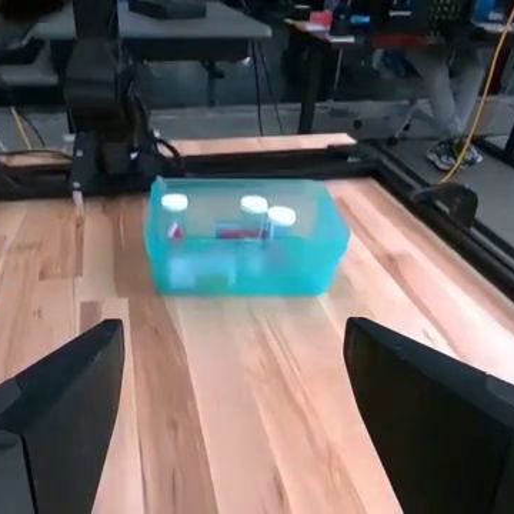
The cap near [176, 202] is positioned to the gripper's left.
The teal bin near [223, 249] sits 29.4cm from the gripper's fingertips.
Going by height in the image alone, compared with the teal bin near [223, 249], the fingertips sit lower.
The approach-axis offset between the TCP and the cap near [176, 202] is 35.3cm.
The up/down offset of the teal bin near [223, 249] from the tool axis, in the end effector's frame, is 7.9cm down.
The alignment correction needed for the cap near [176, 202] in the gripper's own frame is 3.1cm left and 5.4cm down.
